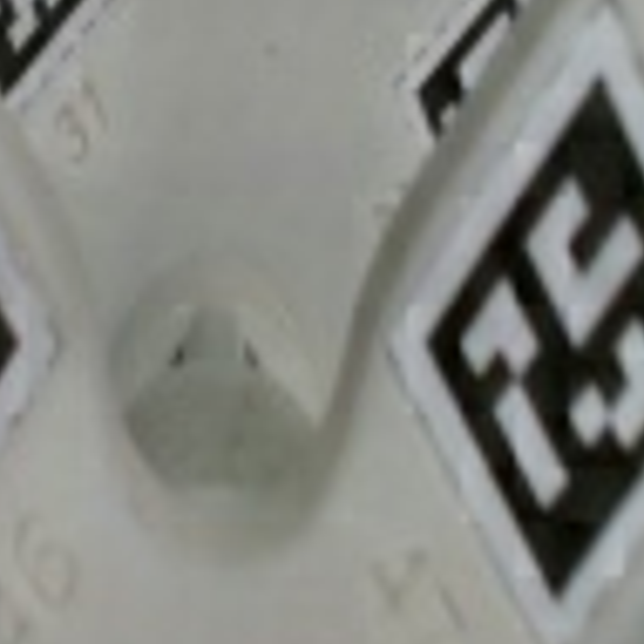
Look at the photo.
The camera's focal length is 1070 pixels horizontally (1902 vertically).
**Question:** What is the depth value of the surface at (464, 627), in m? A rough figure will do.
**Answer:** 0.10 metres.

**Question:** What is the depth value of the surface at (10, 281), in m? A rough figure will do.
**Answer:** 0.09 metres.

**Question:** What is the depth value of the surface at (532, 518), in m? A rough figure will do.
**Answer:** 0.10 metres.

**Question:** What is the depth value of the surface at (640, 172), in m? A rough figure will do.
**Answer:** 0.09 metres.

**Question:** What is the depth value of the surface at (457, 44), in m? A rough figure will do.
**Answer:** 0.20 metres.

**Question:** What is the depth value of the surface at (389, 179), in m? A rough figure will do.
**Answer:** 0.20 metres.

